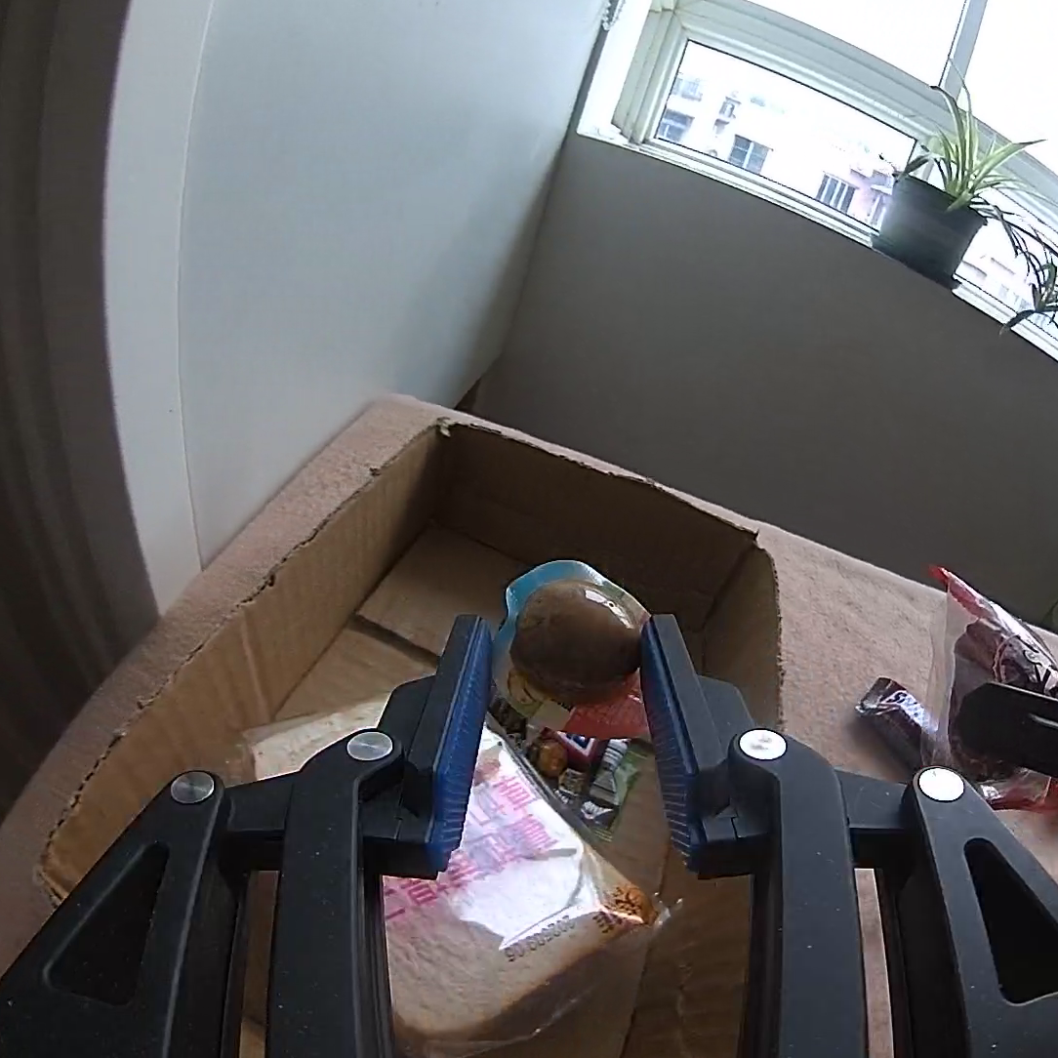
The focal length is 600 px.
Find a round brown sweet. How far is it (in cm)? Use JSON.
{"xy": [574, 645], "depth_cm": 11.4}
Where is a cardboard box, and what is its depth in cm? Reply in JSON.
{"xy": [406, 526], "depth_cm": 26.6}
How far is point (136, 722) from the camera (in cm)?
11.2
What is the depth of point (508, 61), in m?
0.374
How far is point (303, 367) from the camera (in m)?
0.287
